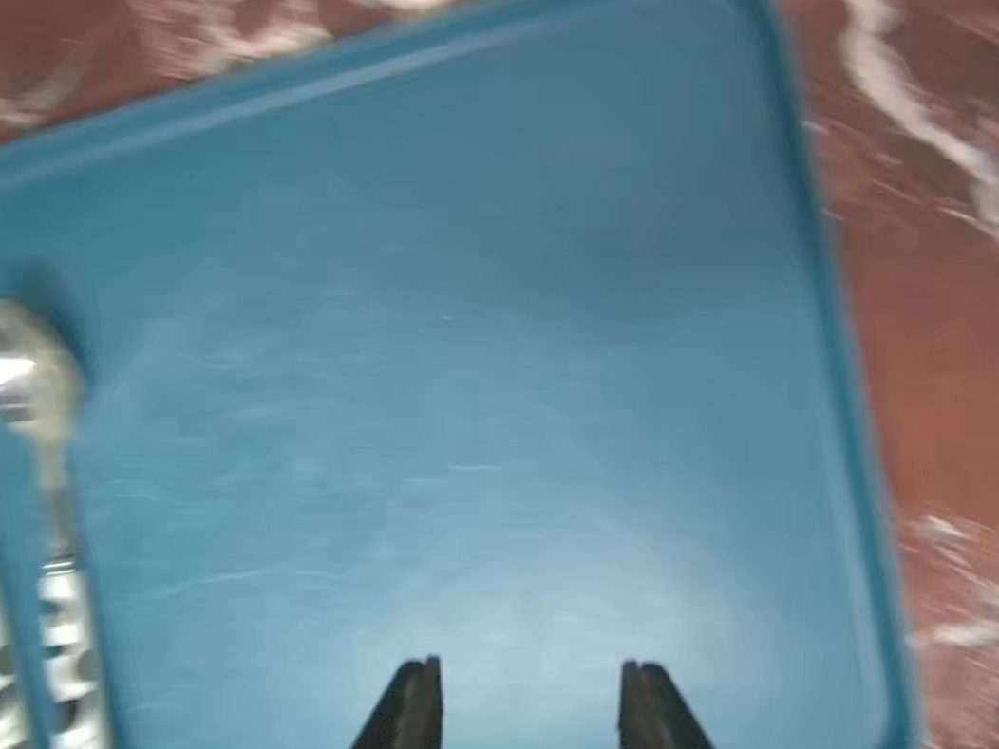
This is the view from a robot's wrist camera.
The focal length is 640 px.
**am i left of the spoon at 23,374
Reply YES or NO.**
NO

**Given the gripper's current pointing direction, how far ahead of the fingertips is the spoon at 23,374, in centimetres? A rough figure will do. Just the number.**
14

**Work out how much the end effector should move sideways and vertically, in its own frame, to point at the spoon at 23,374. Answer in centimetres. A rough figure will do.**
19 to the left / 3 down

